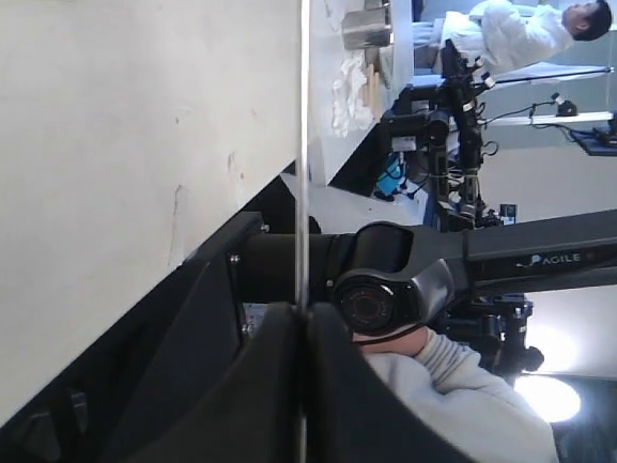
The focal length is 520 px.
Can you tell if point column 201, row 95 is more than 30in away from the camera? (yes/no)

No.

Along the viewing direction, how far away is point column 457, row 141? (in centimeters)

It's 152.6cm away.

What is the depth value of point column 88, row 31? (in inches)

I'd say 12.8in.

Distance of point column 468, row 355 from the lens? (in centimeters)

That's 127.0cm.

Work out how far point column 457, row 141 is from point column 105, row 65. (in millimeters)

It comes to 1321mm.

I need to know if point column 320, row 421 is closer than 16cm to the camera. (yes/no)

Yes.

